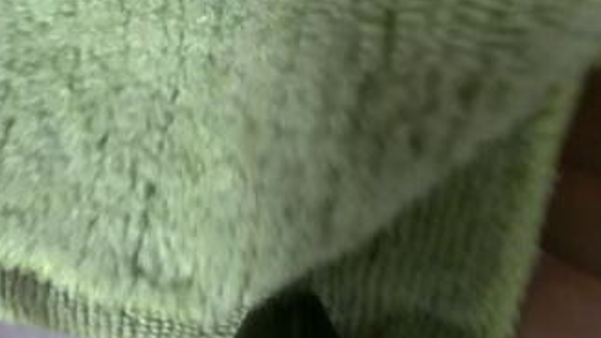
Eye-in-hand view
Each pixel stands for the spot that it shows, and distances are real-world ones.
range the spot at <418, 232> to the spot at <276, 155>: 24 millimetres
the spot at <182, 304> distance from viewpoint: 92 millimetres
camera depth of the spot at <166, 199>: 86 millimetres
